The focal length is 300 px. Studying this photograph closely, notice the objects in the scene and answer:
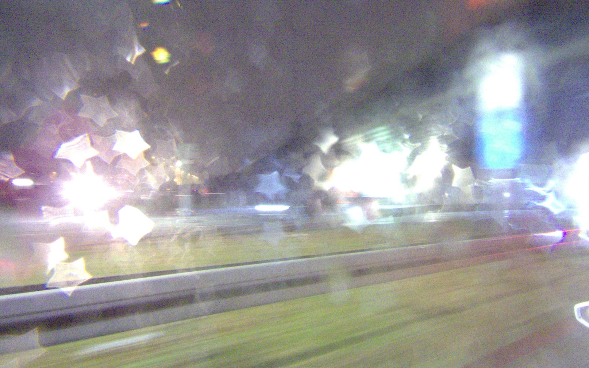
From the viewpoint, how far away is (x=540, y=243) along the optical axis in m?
4.34

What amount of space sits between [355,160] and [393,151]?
5.16 m

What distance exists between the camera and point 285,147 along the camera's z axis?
3797 cm

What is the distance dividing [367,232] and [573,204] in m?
16.2

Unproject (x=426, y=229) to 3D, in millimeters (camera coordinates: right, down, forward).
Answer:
(3986, 1290, 9297)

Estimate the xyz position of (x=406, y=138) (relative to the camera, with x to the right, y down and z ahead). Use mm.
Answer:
(8319, -3503, 22932)

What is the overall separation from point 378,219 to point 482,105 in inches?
239

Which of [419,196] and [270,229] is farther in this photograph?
[419,196]

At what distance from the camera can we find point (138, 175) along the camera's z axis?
222 ft

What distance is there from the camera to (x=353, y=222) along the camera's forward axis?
402 inches

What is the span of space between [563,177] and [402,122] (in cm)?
6867

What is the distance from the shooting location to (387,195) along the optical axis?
98.7 ft

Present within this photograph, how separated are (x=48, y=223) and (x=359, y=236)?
1029 centimetres

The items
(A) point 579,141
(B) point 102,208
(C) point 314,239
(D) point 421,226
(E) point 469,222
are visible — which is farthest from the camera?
(A) point 579,141

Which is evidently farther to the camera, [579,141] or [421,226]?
[579,141]

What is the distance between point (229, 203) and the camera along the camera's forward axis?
24506 millimetres

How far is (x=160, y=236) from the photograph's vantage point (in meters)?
7.13

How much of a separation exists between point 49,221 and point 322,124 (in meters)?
19.6

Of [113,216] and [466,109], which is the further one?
[113,216]

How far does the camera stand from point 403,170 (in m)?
30.9

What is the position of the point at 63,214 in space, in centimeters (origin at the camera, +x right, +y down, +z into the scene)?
(-938, 111, 1217)

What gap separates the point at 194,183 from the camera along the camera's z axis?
49.6 metres

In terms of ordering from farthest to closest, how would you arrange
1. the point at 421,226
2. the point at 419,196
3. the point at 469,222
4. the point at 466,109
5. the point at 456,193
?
1. the point at 456,193
2. the point at 419,196
3. the point at 469,222
4. the point at 421,226
5. the point at 466,109
